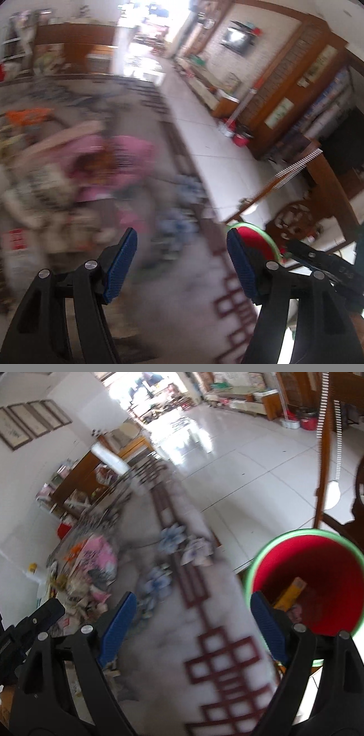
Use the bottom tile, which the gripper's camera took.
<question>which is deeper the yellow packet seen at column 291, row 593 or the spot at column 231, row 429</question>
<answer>The spot at column 231, row 429.</answer>
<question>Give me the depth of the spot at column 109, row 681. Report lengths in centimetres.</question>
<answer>Approximately 25 centimetres.</answer>
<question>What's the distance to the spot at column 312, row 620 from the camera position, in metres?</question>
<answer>Approximately 0.33 metres.</answer>
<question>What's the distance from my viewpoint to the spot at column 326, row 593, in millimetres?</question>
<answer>Approximately 310 millimetres.</answer>
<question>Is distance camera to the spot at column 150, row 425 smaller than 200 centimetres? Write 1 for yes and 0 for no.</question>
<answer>0</answer>
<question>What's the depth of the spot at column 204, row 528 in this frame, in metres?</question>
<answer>Approximately 0.31 metres.</answer>
